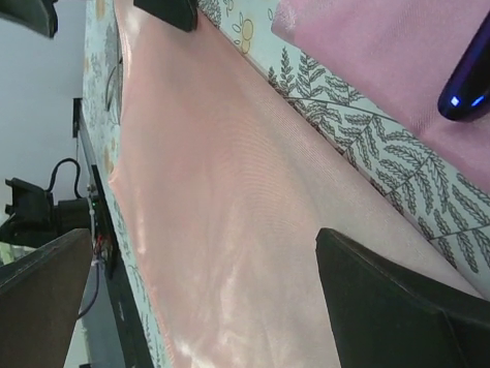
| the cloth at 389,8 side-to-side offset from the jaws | Right by 0.05 metres. |
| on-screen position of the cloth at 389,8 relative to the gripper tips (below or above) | Above. |
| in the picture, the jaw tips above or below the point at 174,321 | Above. |
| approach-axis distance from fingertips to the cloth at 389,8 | 0.03 metres. |
